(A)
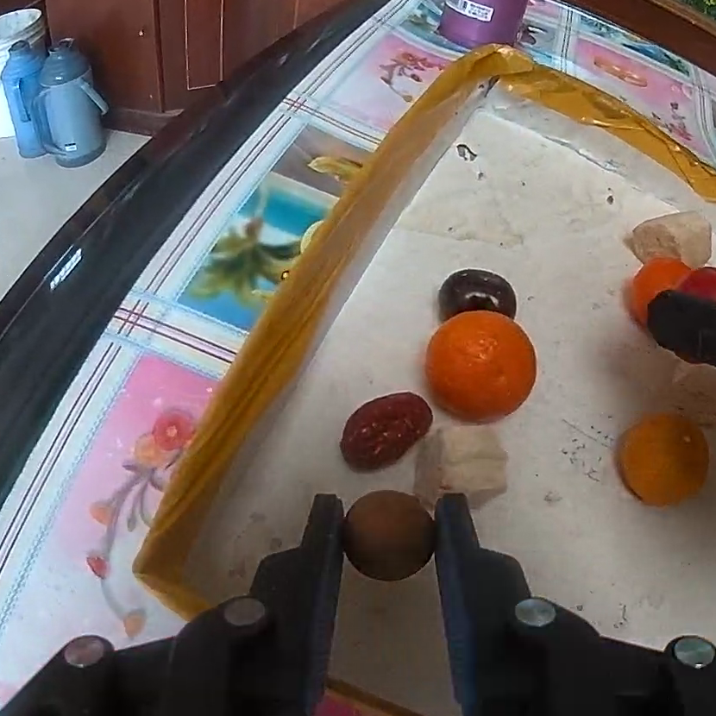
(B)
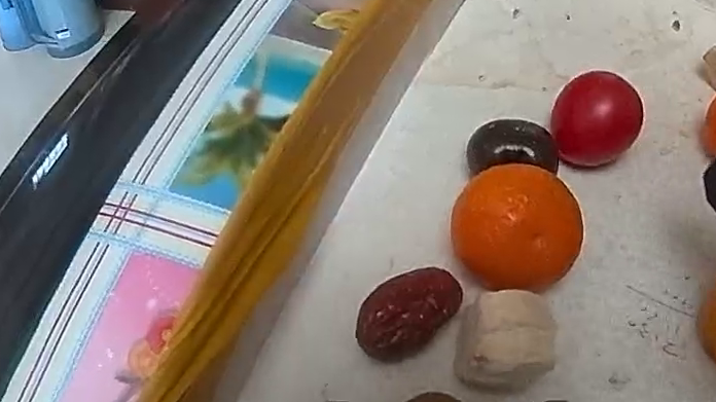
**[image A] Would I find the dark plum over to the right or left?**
right

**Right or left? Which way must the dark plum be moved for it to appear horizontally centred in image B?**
left

